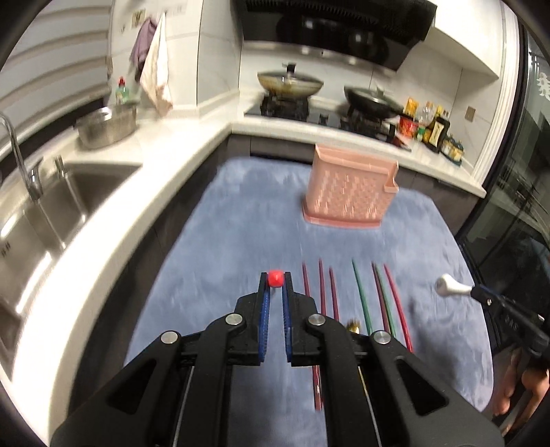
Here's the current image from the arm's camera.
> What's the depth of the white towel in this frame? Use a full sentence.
Relative to the camera, the white towel sits at a depth of 54.0 cm.
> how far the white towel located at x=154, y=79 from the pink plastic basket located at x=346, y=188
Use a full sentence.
The white towel located at x=154, y=79 and the pink plastic basket located at x=346, y=188 sit about 75.0 cm from each other.
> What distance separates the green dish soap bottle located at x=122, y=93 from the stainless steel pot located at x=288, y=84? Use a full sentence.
distance from the green dish soap bottle located at x=122, y=93 to the stainless steel pot located at x=288, y=84 is roughly 71.2 cm
